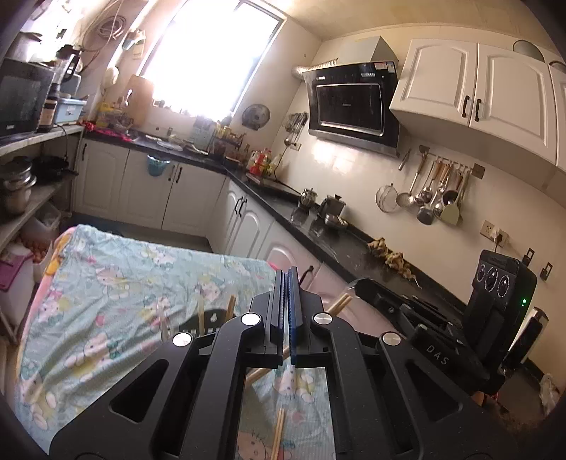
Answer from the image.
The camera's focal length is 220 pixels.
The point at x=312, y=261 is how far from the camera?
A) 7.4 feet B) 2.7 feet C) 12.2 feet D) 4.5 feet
B
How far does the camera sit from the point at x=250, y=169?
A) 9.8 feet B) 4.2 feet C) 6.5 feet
C
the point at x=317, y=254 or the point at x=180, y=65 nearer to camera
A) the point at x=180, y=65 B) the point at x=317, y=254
B
